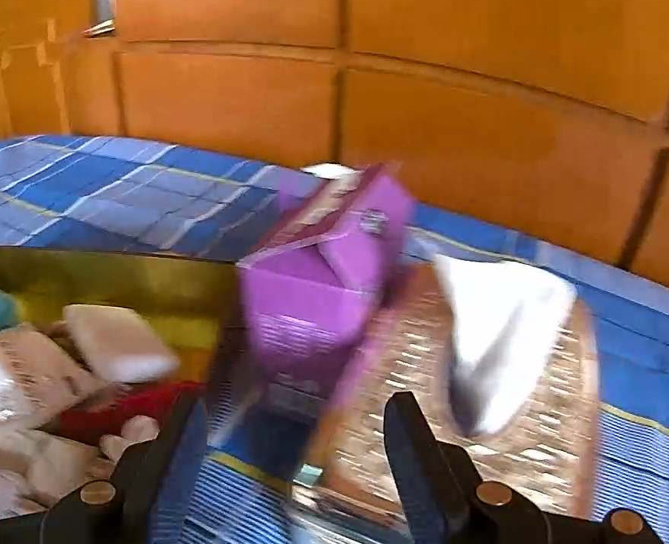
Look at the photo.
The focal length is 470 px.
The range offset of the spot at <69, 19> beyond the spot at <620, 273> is 62.4 cm.
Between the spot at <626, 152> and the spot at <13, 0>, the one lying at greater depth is the spot at <13, 0>.
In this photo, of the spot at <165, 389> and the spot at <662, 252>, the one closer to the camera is the spot at <165, 389>.
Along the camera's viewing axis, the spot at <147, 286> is 36.1 cm out.
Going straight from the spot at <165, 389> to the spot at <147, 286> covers 13.0 cm.
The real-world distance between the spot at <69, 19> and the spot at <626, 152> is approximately 141.7 cm.
